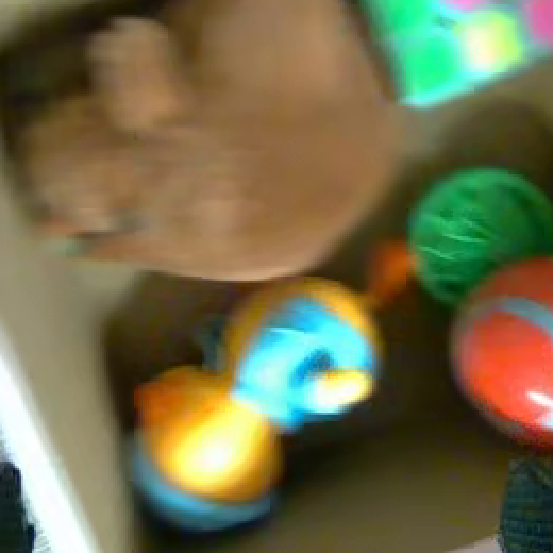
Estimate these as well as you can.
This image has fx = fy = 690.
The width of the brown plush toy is 106 mm.
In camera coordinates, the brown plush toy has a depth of 176 mm.
